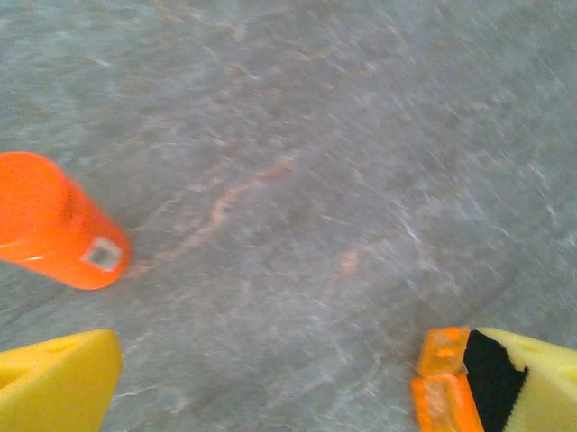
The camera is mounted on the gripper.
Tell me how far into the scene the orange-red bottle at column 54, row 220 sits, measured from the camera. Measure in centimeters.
about 17.0 cm
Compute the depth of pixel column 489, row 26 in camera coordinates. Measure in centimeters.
about 40.0 cm
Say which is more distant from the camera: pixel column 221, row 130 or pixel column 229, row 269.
pixel column 221, row 130
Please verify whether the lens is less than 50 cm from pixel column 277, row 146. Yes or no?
yes
